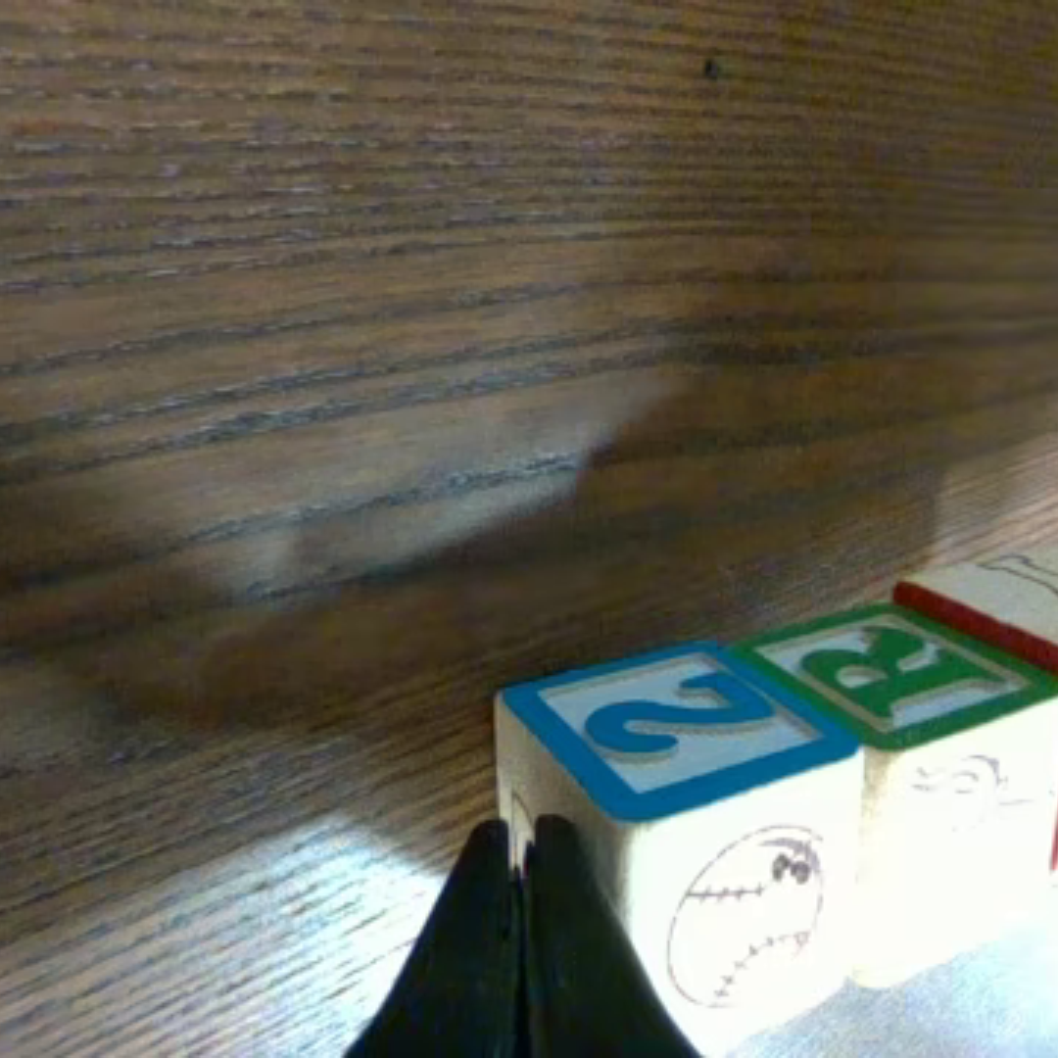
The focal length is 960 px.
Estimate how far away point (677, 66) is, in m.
0.110
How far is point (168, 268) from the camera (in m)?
0.080
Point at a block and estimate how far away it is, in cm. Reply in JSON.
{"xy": [956, 715], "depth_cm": 10.1}
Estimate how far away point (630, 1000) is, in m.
0.063
